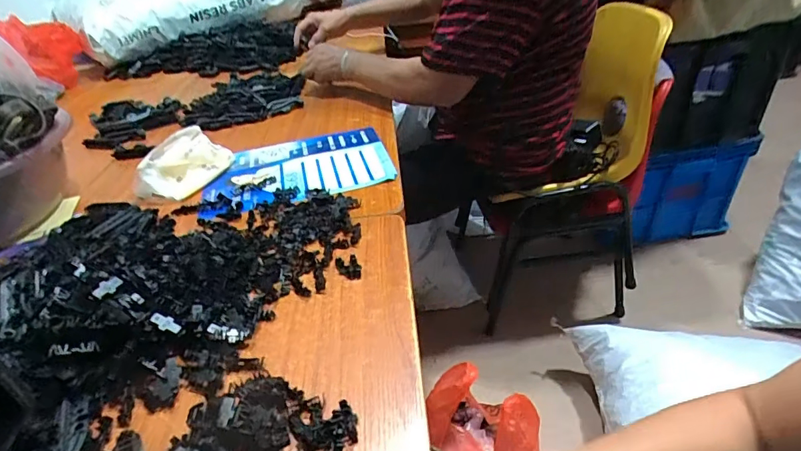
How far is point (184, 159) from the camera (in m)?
0.67
